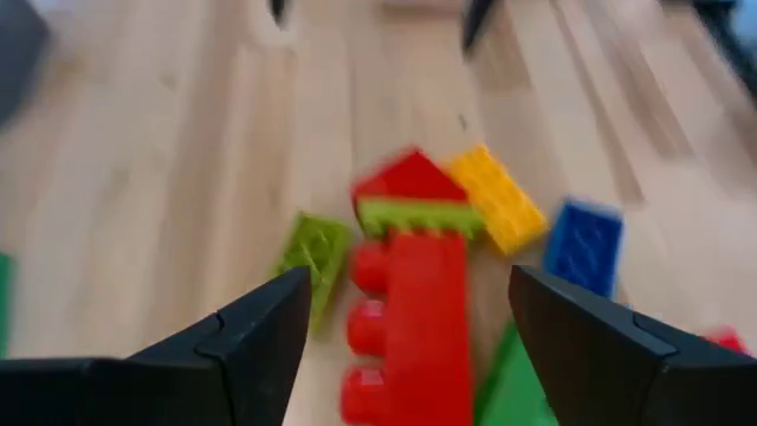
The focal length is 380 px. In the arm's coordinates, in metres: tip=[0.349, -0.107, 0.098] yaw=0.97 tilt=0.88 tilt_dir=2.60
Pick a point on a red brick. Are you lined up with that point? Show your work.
Red brick: at (412, 310)
Going straight down, the gripper lands at: (417, 342)
Offset right in the picture ≈ -0.002 m
Offset up in the picture ≈ 0.015 m
Picture right, in the arm's axes = (cos(yaw), sin(yaw)) = (cos(0.97), sin(0.97)) = (0.565, 0.825)
Picture up, in the arm's axes = (-sin(yaw), cos(yaw)) = (-0.825, 0.565)
Move = offset right · picture right + offset up · picture up = -0.002 · (0.565, 0.825) + 0.015 · (-0.825, 0.565) = (-0.014, 0.007) m
New position = tip + move = (0.349, -0.107) + (-0.014, 0.007) = (0.335, -0.100) m
Length of the move = √((-0.014)² + 0.007²) = 0.016 m
Lined up (within 0.02 m)? 0.016 < 0.02, so yes
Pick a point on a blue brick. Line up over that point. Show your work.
Blue brick: at (582, 244)
Going straight down, the gripper lands at: (417, 342)
Offset right in the picture ≈ 0.090 m
Offset up in the picture ≈ 0.049 m
Picture right, in the arm's axes = (cos(yaw), sin(yaw)) = (cos(0.97), sin(0.97)) = (0.565, 0.825)
Picture up, in the arm's axes = (-sin(yaw), cos(yaw)) = (-0.825, 0.565)
Move = offset right · picture right + offset up · picture up = 0.090 · (0.565, 0.825) + 0.049 · (-0.825, 0.565) = (0.010, 0.102) m
New position = tip + move = (0.349, -0.107) + (0.010, 0.102) = (0.359, -0.005) m
Length of the move = √(0.010² + 0.102²) = 0.102 m
Lined up before the move (within 0.02 m)? 0.102 ≥ 0.02, so no
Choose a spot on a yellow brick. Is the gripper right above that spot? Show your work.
Yellow brick: at (499, 198)
Going straight down, the gripper lands at: (417, 342)
Offset right in the picture ≈ 0.051 m
Offset up in the picture ≈ 0.078 m
Picture right, in the arm's axes = (cos(yaw), sin(yaw)) = (cos(0.97), sin(0.97)) = (0.565, 0.825)
Picture up, in the arm's axes = (-sin(yaw), cos(yaw)) = (-0.825, 0.565)
Move = offset right · picture right + offset up · picture up = 0.051 · (0.565, 0.825) + 0.078 · (-0.825, 0.565) = (-0.036, 0.086) m
New position = tip + move = (0.349, -0.107) + (-0.036, 0.086) = (0.313, -0.021) m
Length of the move = √((-0.036)² + 0.086²) = 0.093 m
Lined up (within 0.02 m)? 0.093 ≥ 0.02, so no
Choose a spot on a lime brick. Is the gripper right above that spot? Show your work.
Lime brick: at (315, 247)
Going straight down, the gripper lands at: (417, 342)
Offset right in the picture ≈ -0.054 m
Offset up in the picture ≈ 0.054 m
Picture right, in the arm's axes = (cos(yaw), sin(yaw)) = (cos(0.97), sin(0.97)) = (0.565, 0.825)
Picture up, in the arm's axes = (-sin(yaw), cos(yaw)) = (-0.825, 0.565)
Move = offset right · picture right + offset up · picture up = -0.054 · (0.565, 0.825) + 0.054 · (-0.825, 0.565) = (-0.075, -0.014) m
New position = tip + move = (0.349, -0.107) + (-0.075, -0.014) = (0.274, -0.121) m
Length of the move = √((-0.075)² + (-0.014)²) = 0.076 m
Lined up (within 0.02 m)? 0.076 ≥ 0.02, so no
